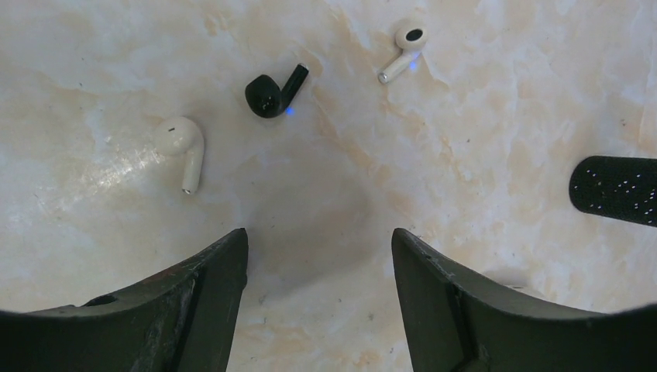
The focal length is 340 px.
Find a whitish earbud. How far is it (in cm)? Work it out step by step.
Location: (179, 136)
Endpoints: (165, 120), (200, 174)
Size in pixels = sqrt((200 - 165)**2 + (174 - 120)**2) = 64 px
True size ~ 2.5 cm
Depth = focal length * true size / size in pixels = 340 * 2.5 / 64 = 13.3 cm
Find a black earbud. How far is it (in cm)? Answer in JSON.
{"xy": [270, 100], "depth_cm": 14.0}
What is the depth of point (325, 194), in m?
0.165
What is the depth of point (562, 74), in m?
0.203
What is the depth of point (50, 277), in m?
0.133
